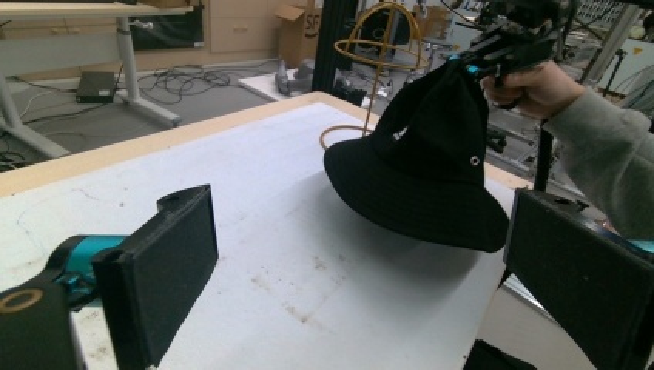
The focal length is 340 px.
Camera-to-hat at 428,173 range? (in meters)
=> Estimated at 0.43 metres.
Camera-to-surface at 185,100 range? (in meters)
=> Estimated at 2.26 metres.
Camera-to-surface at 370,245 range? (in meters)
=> Estimated at 0.44 metres.
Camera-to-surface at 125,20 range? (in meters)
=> Estimated at 1.75 metres.
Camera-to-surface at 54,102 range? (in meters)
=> Estimated at 1.94 metres.
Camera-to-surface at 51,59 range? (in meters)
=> Estimated at 1.57 metres.
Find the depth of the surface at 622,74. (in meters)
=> 2.53 metres.
